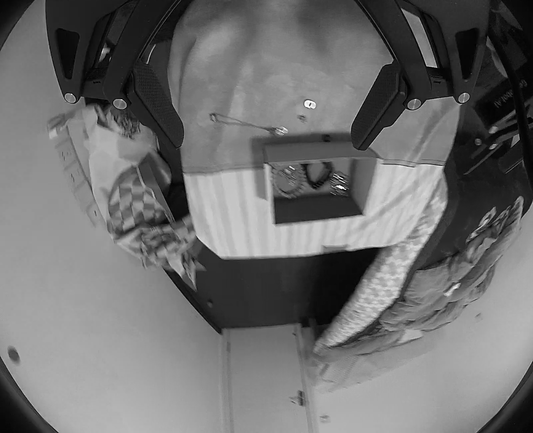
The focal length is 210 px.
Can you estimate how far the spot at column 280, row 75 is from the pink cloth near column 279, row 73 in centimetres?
0.6 centimetres
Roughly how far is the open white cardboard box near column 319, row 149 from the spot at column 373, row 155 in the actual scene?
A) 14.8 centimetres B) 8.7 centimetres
B)
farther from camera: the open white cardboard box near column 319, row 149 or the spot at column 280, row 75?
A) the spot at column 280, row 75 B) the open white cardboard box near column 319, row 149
B)
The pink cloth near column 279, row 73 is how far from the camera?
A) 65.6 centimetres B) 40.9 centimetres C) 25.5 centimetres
C)
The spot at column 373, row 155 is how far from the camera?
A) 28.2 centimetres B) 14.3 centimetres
A)
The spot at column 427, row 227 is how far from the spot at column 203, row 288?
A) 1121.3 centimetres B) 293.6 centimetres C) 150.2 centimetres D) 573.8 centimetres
C)
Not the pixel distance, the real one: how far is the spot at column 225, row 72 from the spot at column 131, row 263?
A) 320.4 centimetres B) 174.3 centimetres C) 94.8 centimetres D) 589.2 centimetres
C)
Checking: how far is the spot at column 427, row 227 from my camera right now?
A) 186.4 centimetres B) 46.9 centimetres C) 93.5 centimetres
B)
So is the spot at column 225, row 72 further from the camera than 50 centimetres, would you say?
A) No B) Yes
A)
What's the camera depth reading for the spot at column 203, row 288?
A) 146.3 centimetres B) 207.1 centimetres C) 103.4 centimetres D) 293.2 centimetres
A)
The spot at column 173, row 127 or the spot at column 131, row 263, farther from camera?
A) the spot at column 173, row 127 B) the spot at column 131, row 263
B)
